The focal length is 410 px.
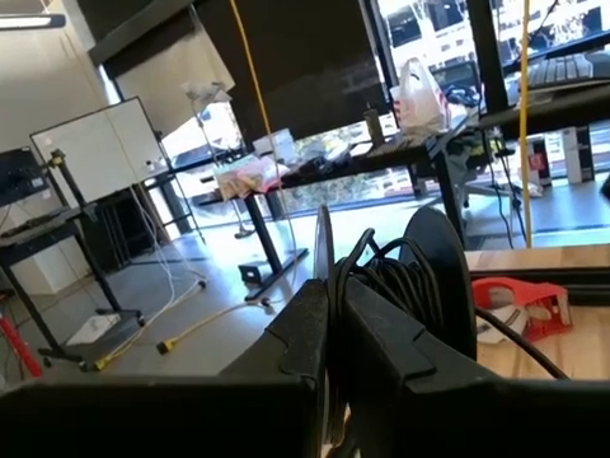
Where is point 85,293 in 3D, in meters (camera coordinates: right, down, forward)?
(-2.190, 0.640, 3.979)

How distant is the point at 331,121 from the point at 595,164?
2.01 m

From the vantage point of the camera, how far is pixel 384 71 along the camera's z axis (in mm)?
3260

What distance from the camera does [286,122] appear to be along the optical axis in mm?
3760

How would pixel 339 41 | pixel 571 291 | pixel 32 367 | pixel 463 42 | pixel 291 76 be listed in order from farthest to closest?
pixel 291 76, pixel 339 41, pixel 463 42, pixel 32 367, pixel 571 291

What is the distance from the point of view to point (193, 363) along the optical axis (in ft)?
7.82

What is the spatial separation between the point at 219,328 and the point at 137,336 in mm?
726

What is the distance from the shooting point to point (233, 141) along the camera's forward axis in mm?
4053

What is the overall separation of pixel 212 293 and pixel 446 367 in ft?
11.04

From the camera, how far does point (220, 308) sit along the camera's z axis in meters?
2.97

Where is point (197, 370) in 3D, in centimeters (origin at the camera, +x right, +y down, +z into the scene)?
(-61.3, 80.5, 229.7)

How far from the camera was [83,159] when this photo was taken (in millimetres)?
3822

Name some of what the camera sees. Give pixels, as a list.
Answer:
- cords (417,275)

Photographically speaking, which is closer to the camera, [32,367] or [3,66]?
[32,367]

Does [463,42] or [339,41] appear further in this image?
[339,41]

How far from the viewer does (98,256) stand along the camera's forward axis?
432.0cm

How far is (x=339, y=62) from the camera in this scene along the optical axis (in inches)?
132.63

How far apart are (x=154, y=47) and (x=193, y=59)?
0.51 metres
